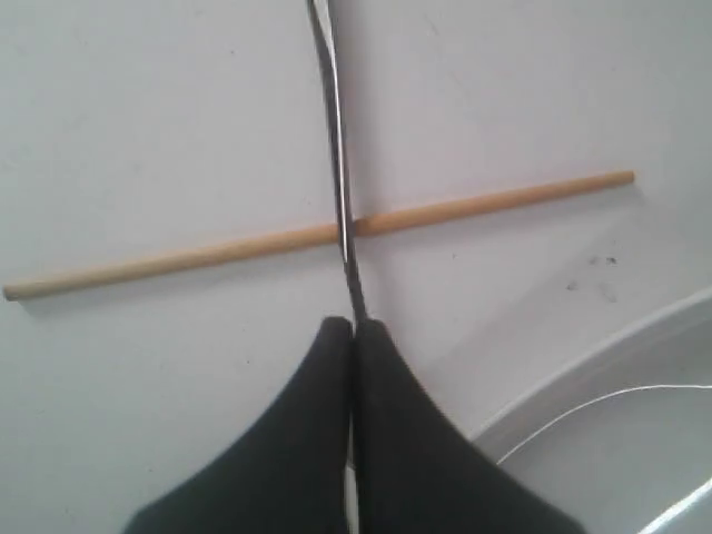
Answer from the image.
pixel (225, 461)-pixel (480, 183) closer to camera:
pixel (225, 461)
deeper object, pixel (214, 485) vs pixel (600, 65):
pixel (600, 65)
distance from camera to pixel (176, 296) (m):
0.215
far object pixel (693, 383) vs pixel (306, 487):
pixel (693, 383)
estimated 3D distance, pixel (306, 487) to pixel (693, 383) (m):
0.208
